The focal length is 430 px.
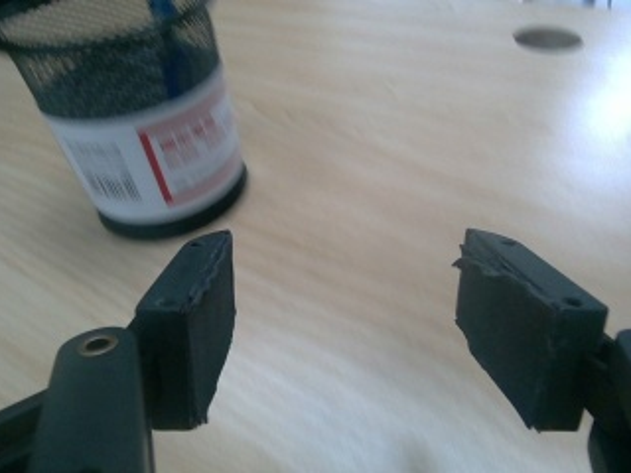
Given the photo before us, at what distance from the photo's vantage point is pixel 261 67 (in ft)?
1.131

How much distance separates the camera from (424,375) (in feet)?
0.510

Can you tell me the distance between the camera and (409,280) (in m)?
0.186

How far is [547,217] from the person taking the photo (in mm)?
206

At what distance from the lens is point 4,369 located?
0.169 m

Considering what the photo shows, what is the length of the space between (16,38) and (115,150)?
1.99 inches

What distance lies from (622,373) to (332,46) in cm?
35.2

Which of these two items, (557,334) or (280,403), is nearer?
(557,334)

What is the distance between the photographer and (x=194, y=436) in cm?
14.6

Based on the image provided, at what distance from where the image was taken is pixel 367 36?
0.373 metres

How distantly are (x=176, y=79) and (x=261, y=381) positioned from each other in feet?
0.394

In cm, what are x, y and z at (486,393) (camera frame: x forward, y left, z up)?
(15.0, -5.9, -5.5)

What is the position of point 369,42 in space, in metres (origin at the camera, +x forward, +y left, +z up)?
(0.364, -0.046, 0.165)

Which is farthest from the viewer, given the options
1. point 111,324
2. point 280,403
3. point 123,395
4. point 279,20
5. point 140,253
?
point 279,20

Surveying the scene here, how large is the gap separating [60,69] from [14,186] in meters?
0.142

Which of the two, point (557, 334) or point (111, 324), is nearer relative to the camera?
point (557, 334)

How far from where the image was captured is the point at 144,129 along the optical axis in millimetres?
170

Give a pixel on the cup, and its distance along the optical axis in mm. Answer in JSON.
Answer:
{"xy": [139, 127], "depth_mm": 169}
